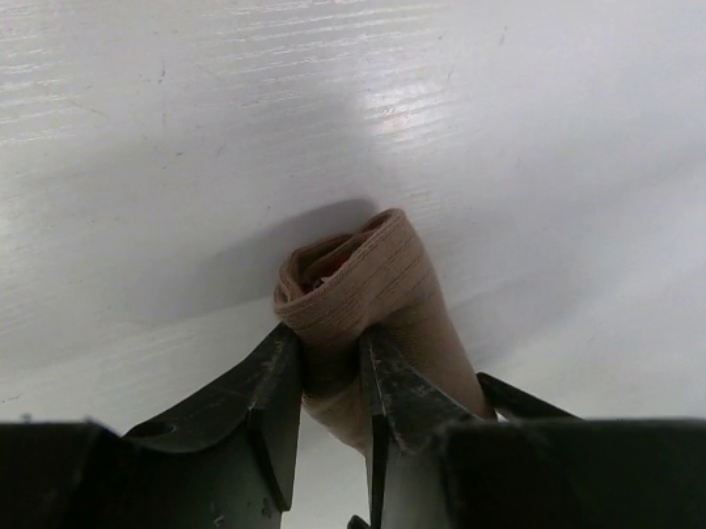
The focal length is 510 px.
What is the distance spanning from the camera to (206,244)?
144mm

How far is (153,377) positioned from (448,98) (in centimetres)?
12.4

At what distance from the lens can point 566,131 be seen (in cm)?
17.4

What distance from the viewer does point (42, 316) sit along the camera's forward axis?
5.36 inches

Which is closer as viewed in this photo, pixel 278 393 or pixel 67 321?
pixel 278 393

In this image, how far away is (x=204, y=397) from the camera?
9.0 centimetres

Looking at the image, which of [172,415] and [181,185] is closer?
[172,415]

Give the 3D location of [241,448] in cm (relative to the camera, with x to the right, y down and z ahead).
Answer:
(-1.6, 2.7, 7.5)

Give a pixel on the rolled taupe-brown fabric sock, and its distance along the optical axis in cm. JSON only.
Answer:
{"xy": [373, 287], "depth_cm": 13.9}

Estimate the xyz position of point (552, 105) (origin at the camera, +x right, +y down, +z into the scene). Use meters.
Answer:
(0.064, -0.051, 0.166)

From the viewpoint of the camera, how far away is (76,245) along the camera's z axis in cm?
13.0

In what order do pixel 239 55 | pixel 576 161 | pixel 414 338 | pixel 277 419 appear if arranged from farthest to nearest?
pixel 576 161 → pixel 414 338 → pixel 239 55 → pixel 277 419

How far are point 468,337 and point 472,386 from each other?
43 millimetres

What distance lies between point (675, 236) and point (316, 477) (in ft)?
0.622

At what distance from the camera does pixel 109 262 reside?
13.6 centimetres

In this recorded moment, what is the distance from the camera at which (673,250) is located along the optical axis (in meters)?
0.232

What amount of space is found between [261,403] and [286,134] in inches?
3.02

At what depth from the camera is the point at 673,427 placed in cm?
3.4
